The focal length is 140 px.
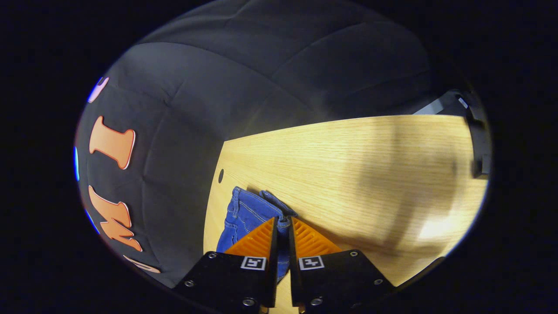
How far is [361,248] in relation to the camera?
7.7cm

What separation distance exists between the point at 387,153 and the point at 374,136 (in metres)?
0.02

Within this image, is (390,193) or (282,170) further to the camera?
(282,170)

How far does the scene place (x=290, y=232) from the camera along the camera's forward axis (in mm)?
103

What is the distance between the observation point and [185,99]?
1.453 feet

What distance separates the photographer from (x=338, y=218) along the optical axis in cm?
10.7

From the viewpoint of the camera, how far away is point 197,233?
1.709ft

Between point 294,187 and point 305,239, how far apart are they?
0.270 ft

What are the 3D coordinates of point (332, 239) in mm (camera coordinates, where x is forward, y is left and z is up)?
(101, -48, -82)

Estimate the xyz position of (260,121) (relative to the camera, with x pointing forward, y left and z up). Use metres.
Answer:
(0.626, 0.089, 0.207)

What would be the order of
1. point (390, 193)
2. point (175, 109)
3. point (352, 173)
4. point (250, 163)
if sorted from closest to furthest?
point (390, 193)
point (352, 173)
point (250, 163)
point (175, 109)

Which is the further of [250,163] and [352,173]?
[250,163]

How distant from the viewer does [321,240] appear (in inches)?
3.37

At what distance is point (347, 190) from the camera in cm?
11.1

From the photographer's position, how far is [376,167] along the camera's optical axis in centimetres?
9.5

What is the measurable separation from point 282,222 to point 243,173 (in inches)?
8.23

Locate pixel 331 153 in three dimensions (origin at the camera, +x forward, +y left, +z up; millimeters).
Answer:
(137, -53, 8)

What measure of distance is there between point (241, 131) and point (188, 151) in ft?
0.90

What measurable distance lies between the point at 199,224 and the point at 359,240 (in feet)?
2.31

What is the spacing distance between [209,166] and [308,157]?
1.819 ft

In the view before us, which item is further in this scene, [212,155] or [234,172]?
[212,155]

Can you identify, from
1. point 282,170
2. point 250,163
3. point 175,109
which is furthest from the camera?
point 175,109

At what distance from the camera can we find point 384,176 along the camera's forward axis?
0.285 feet
